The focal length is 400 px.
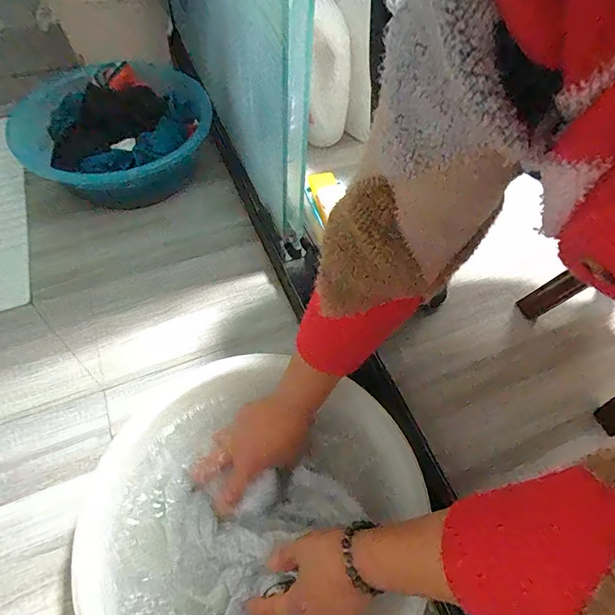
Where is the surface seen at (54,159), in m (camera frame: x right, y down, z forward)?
(-0.492, -0.287, 0.777)

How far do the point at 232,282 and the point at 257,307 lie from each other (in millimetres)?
66

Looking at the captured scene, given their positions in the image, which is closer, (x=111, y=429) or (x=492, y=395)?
(x=111, y=429)

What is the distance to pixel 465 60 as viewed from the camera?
18.4 cm

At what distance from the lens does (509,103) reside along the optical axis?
19.2 centimetres

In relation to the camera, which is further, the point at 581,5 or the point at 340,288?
the point at 340,288

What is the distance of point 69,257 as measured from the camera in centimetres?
70.1

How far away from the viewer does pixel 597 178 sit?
0.198m

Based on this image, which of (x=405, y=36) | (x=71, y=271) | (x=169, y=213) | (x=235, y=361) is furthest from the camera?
(x=169, y=213)

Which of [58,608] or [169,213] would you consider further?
[169,213]

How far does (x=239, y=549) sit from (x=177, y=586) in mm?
68

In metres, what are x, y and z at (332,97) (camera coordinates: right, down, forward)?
(0.051, -0.423, 0.810)

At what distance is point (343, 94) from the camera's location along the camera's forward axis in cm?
81.1

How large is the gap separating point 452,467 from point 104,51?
3.794ft

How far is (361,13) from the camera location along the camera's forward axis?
707 mm

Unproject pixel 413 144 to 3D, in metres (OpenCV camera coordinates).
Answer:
(0.063, -0.097, 0.238)

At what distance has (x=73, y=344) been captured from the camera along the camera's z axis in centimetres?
60.0

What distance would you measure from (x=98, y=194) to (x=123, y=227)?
7.0 centimetres

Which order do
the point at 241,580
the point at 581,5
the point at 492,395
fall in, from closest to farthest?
the point at 581,5 → the point at 241,580 → the point at 492,395

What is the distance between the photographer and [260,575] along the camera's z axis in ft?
1.332

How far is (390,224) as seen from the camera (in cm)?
27.8

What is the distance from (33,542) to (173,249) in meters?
0.464

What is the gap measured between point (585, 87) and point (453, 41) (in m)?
0.062
